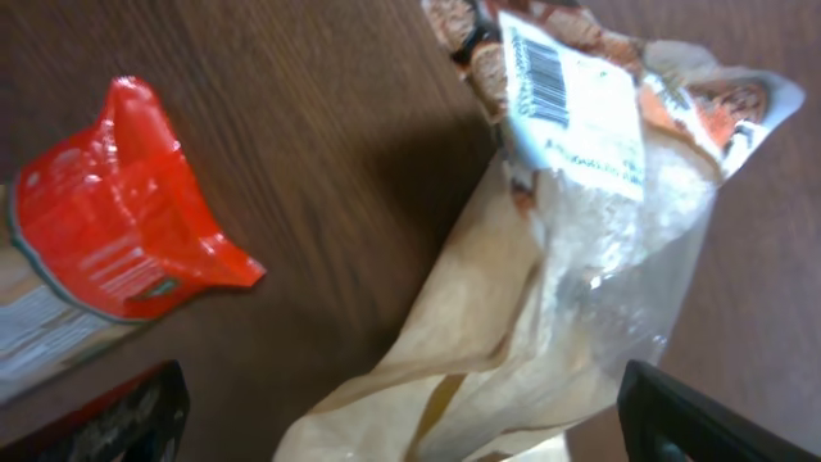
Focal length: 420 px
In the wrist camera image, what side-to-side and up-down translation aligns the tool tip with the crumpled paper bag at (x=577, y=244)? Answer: 0.04 meters right, 0.02 meters up
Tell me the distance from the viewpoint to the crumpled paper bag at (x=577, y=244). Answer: 0.10 meters
